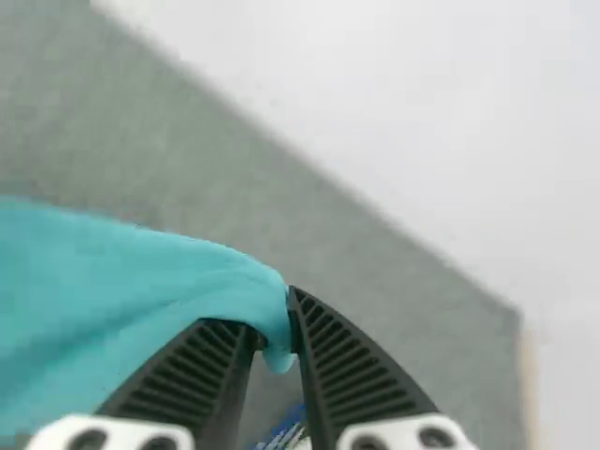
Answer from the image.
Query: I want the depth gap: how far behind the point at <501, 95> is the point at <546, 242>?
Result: The point at <546, 242> is 11.1 centimeters farther back.
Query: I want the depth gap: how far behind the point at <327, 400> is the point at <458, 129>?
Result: The point at <458, 129> is 35.3 centimeters farther back.
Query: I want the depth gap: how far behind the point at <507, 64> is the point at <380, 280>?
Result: The point at <380, 280> is 11.7 centimeters farther back.
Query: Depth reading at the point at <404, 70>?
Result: About 41.2 centimeters from the camera.
